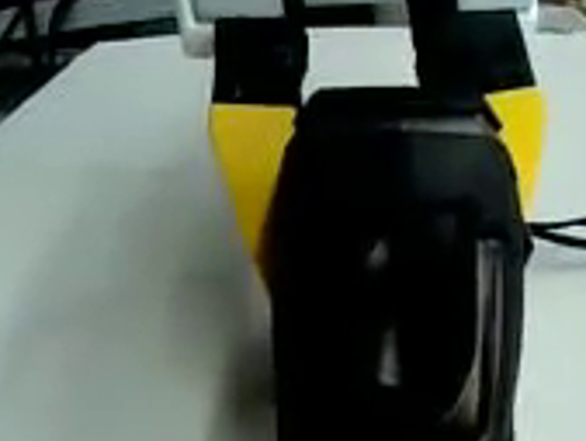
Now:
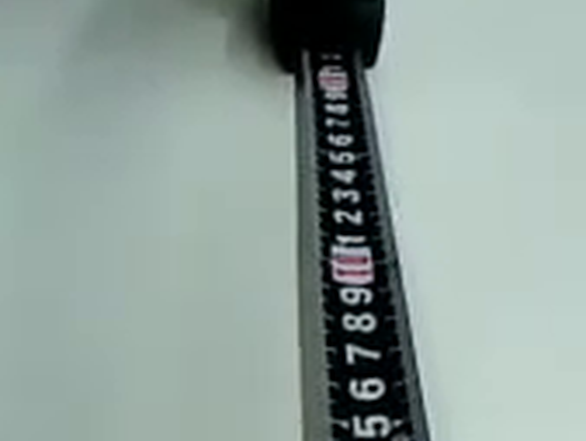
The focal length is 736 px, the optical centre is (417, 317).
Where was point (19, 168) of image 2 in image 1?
out of view
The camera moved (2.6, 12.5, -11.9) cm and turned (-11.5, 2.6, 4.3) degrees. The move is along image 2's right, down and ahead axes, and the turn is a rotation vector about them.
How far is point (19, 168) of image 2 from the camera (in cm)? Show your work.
In image 1: out of view, so can't triangulate
Depth by eye: about 24.0 cm
